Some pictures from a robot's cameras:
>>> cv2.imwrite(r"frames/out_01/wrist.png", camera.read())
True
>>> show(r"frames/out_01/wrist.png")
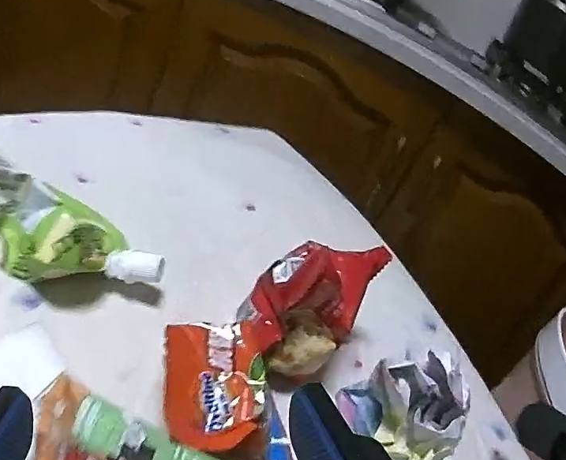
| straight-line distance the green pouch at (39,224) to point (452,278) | 80 cm. |
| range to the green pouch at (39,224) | 22 cm. |
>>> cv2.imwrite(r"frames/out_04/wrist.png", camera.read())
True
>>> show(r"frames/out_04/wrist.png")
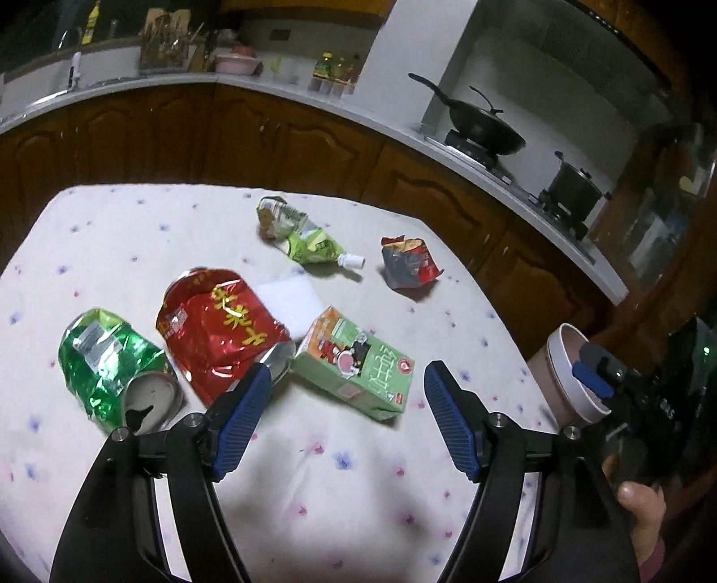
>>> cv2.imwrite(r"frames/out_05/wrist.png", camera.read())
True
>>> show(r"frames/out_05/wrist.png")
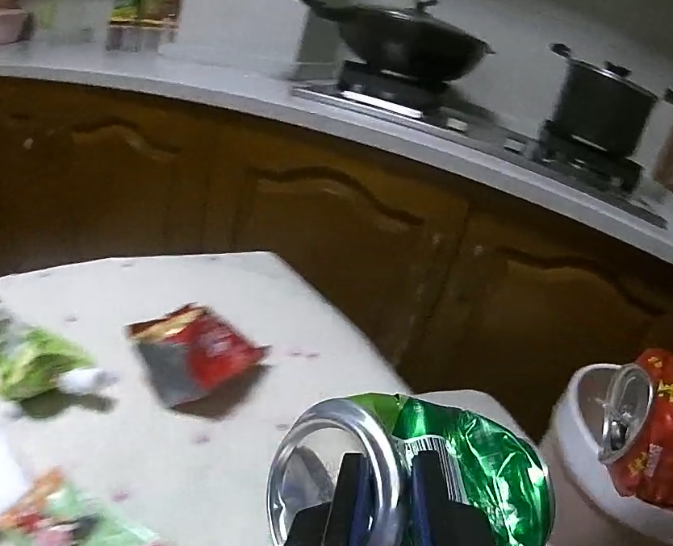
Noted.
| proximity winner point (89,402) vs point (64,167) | Point (89,402). |
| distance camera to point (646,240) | 68 cm. |
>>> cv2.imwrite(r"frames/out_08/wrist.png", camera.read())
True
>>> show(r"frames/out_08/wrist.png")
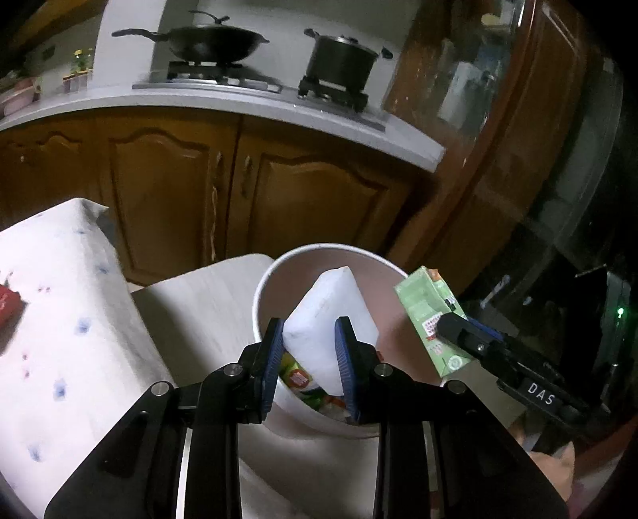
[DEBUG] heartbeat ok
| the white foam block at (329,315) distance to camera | 13 cm. |
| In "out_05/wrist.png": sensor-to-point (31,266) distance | 109 cm. |
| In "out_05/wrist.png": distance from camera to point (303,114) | 79 cm. |
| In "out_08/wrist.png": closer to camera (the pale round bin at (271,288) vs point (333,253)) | The pale round bin at (271,288). |
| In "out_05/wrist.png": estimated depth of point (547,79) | 114 cm. |
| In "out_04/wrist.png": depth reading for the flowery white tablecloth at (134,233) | 24 cm. |
